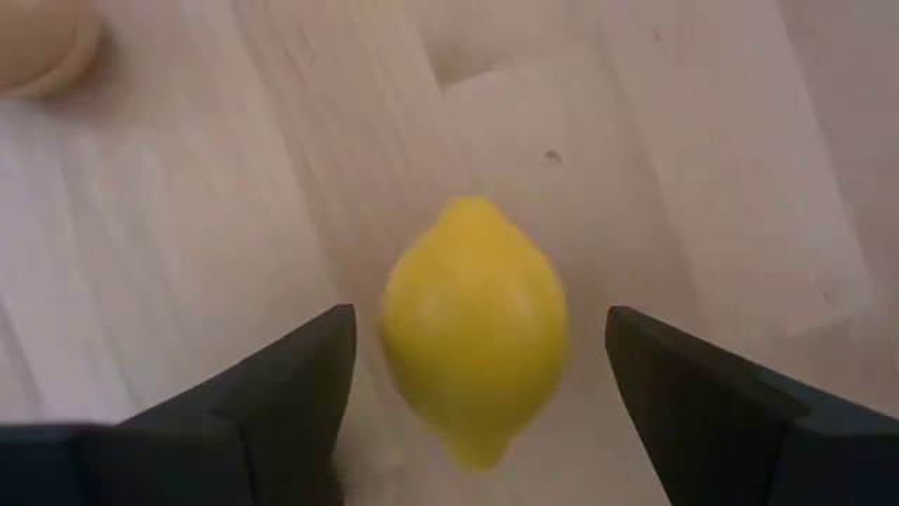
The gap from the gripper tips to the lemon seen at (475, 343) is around 0.018 m.
